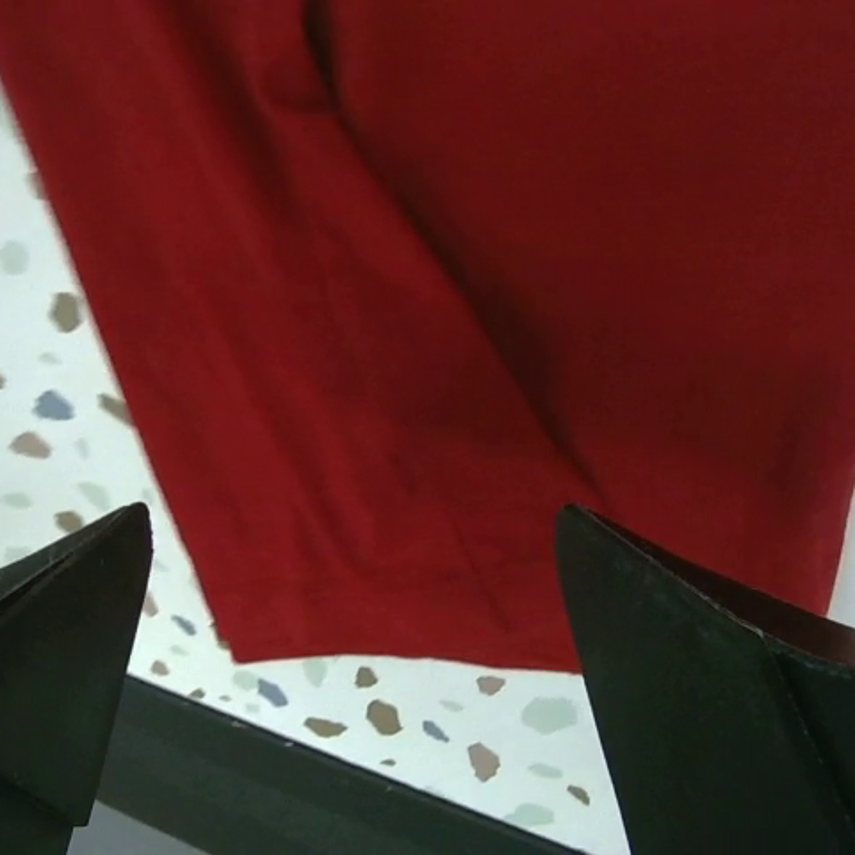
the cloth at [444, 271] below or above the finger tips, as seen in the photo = above
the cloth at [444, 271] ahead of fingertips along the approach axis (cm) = 6
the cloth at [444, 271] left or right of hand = right
